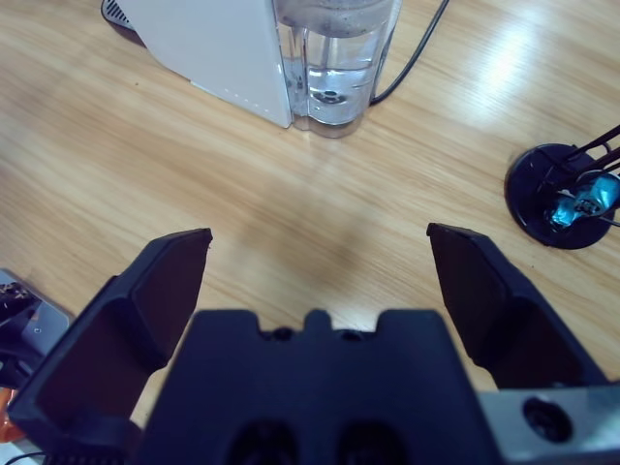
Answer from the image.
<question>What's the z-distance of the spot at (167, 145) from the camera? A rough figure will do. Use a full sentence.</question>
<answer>From the viewpoint of this photo, the spot at (167, 145) is 31 centimetres away.</answer>
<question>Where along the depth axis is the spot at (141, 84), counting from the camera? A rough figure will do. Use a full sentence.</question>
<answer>The spot at (141, 84) lies at roughly 32 centimetres from the camera.</answer>
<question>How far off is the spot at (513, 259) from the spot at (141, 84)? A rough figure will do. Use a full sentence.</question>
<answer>The real-world distance between the spot at (141, 84) and the spot at (513, 259) is approximately 44 centimetres.</answer>
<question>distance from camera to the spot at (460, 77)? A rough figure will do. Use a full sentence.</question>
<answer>From the lens, the spot at (460, 77) is about 32 centimetres away.</answer>
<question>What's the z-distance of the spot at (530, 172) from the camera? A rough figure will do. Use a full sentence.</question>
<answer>In camera coordinates, the spot at (530, 172) has a depth of 29 centimetres.</answer>
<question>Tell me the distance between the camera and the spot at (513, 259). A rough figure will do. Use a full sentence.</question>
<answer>The estimated depth of the spot at (513, 259) from the camera is 28 centimetres.</answer>
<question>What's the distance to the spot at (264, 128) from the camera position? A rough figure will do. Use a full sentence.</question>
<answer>From where the picture was taken, the spot at (264, 128) is about 31 centimetres away.</answer>
